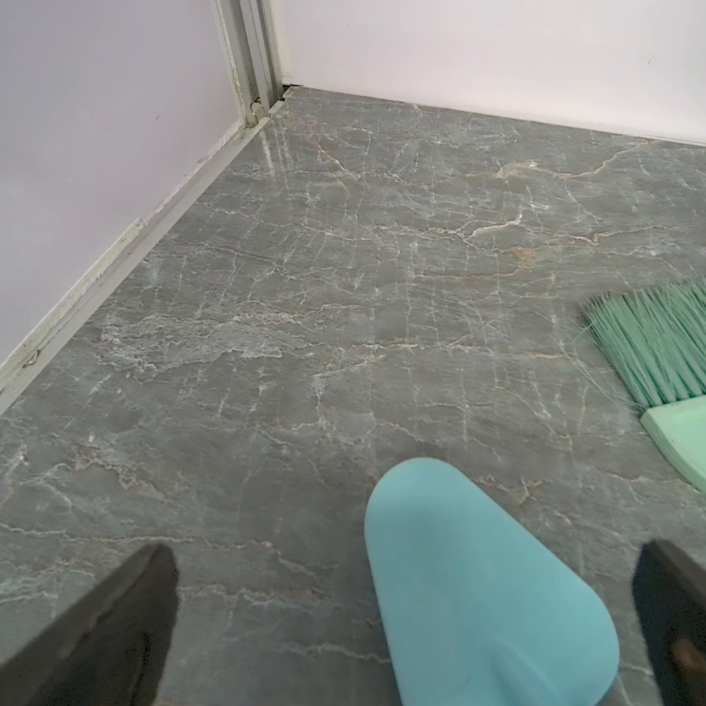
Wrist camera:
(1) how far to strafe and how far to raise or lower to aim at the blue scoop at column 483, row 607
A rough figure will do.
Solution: right by 3 cm, down by 7 cm
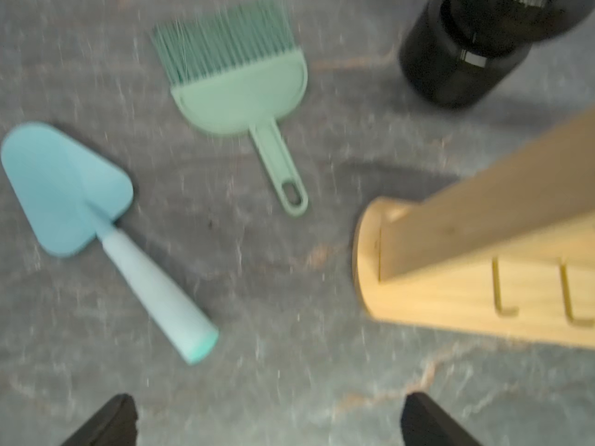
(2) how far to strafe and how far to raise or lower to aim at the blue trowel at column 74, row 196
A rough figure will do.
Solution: left by 14 cm, up by 1 cm
